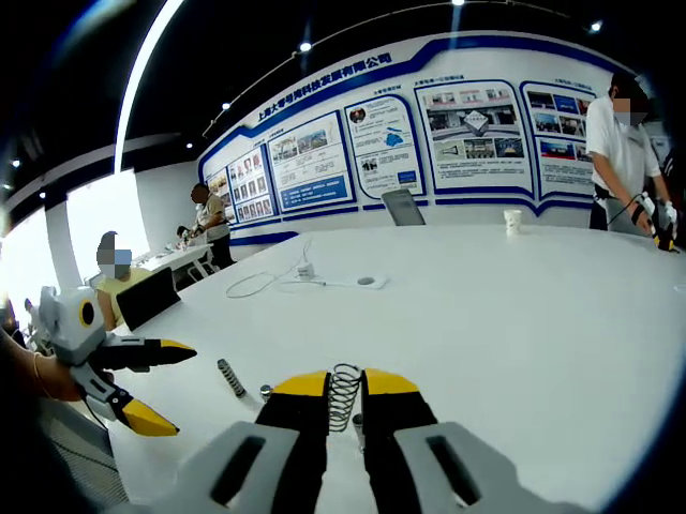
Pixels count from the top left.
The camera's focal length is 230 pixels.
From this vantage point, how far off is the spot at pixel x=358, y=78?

I'd estimate 175.2 centimeters.

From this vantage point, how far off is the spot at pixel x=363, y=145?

I'd estimate 206.6 centimeters.

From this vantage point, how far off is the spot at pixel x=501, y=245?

I'd estimate 56.7 centimeters.

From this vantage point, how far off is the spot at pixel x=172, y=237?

I'd estimate 356.1 centimeters.

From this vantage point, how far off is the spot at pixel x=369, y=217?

I'd estimate 238.6 centimeters.

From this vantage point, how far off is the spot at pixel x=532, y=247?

I'd estimate 49.7 centimeters.

